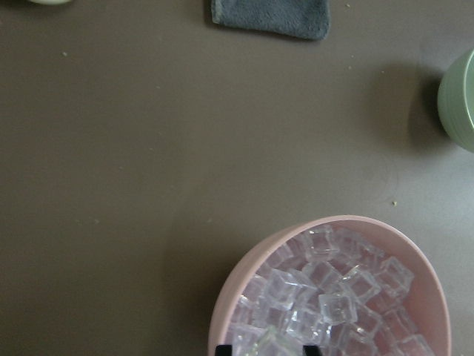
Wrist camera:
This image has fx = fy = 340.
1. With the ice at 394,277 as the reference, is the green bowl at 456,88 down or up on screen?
up
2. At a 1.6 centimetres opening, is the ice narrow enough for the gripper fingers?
no
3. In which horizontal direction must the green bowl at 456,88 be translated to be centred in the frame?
left
